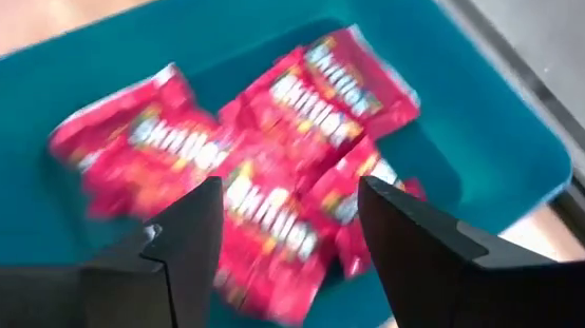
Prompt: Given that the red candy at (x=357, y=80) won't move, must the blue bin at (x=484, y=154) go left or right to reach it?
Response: left

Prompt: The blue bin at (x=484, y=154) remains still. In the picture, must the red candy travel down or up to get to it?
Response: down

